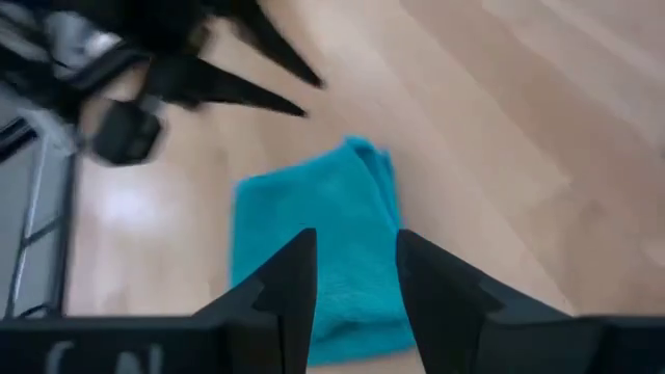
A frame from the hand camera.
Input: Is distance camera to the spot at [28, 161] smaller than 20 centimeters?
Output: no
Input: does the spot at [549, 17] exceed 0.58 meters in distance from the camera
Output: no
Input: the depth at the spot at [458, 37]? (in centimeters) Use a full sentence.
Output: From the viewpoint of this photo, the spot at [458, 37] is 29.8 centimeters away.
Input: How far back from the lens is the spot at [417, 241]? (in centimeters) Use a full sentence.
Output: The z-distance from the camera to the spot at [417, 241] is 9.7 centimeters.
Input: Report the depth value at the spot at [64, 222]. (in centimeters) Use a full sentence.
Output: The spot at [64, 222] has a depth from the camera of 43.3 centimeters.
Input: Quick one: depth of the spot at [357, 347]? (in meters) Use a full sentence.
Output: The range from the camera to the spot at [357, 347] is 0.213 meters.
